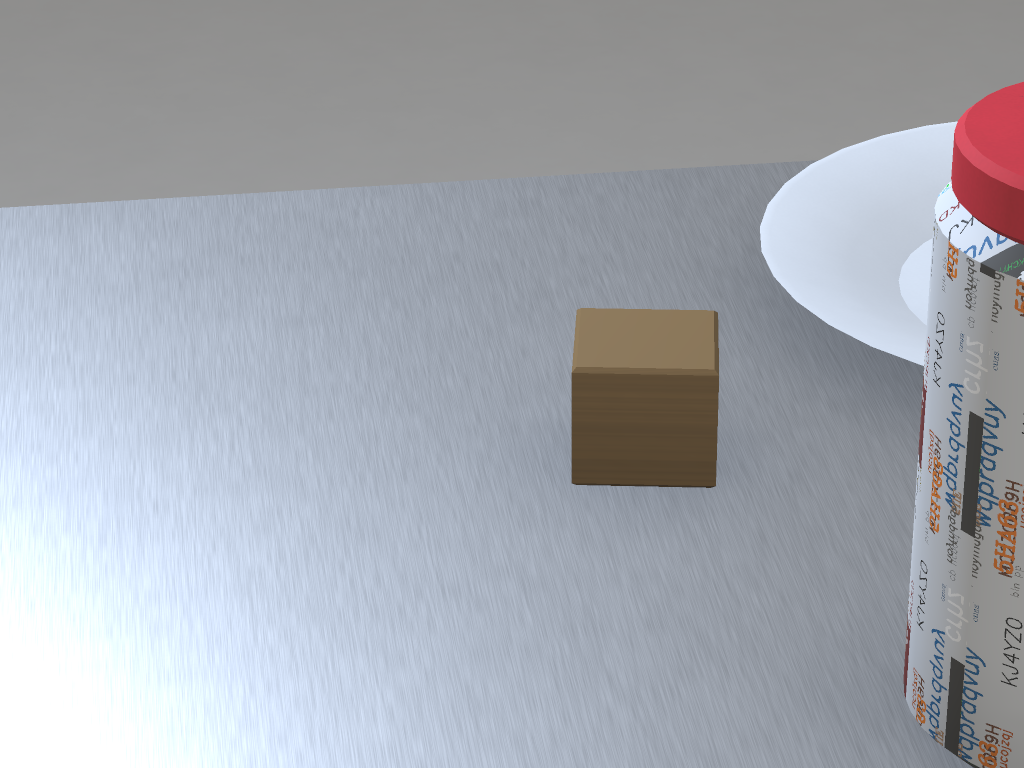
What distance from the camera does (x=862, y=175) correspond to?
3.043 ft

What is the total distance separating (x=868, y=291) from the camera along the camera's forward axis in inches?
34.22

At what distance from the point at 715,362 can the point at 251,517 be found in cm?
12.9

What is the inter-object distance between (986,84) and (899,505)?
8.338 feet

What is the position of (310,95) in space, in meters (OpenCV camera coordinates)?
(-0.223, -0.319, 3.239)

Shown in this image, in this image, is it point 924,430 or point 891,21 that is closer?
point 924,430

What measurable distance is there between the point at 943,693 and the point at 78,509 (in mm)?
244

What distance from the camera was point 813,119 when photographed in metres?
3.17

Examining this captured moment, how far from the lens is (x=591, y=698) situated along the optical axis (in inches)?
27.38

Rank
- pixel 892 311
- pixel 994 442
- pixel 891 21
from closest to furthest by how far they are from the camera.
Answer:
pixel 994 442, pixel 892 311, pixel 891 21

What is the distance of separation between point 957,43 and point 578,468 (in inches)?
104.82

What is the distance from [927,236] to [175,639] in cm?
30.7

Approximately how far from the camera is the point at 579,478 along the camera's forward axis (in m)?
0.78

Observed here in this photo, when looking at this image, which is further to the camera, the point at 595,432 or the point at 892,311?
the point at 892,311

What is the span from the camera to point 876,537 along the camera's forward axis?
76.1 centimetres

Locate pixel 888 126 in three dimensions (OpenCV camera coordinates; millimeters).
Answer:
(404, -277, 3150)

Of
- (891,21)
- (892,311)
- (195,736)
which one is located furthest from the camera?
(891,21)

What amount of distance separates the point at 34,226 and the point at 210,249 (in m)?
0.06

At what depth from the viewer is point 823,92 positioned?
3237 mm

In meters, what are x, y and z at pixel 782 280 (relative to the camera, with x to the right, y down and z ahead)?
(0.079, -0.030, 0.852)

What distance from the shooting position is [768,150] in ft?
10.15

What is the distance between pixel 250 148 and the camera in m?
3.11

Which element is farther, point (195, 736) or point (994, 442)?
point (195, 736)
